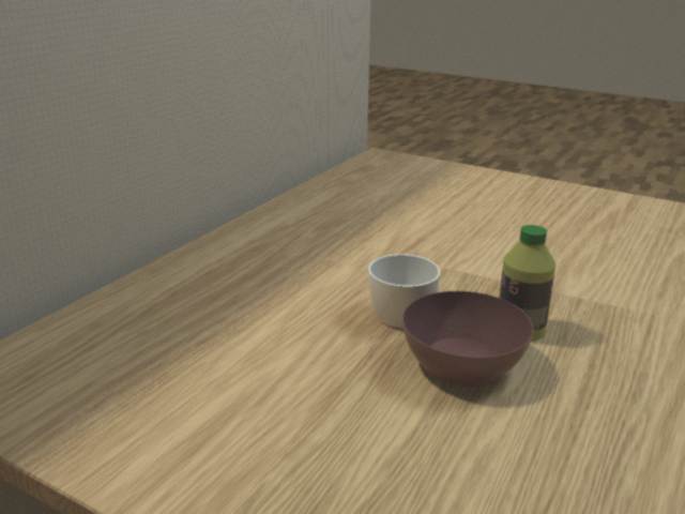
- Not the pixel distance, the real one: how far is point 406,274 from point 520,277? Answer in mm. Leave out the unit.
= 163
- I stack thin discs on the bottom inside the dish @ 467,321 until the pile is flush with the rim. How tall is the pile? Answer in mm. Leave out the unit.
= 51
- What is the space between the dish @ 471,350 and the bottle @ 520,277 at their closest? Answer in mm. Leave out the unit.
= 10
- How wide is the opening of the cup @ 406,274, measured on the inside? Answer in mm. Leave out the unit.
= 84
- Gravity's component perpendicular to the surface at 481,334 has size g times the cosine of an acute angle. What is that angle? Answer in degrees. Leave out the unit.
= 53
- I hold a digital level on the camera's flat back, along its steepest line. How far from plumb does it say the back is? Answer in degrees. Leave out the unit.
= 26
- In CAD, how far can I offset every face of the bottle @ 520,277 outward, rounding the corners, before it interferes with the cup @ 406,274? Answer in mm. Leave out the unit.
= 74
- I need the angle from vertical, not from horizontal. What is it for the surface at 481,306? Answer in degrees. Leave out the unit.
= 17
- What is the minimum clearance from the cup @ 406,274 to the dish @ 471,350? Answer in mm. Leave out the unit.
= 8
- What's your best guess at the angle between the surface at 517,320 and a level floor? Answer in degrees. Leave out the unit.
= 76
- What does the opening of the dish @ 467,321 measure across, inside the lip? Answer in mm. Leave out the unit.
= 141
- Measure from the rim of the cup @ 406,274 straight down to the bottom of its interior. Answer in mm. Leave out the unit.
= 62
